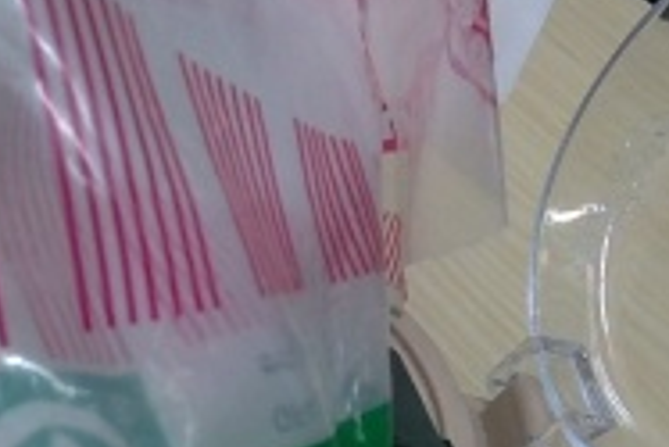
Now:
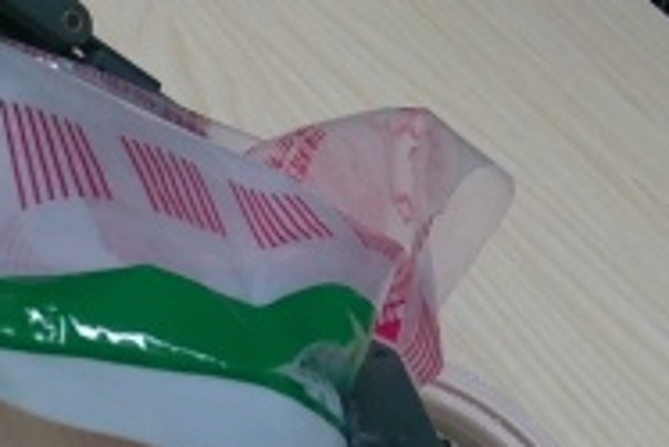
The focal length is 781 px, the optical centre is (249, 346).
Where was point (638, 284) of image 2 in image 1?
hidden
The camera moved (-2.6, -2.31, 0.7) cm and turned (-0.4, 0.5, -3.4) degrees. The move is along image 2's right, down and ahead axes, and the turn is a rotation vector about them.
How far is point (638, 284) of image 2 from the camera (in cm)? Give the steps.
In image 1: hidden, so can't triangulate
Depth by eye ≈ 32.1 cm
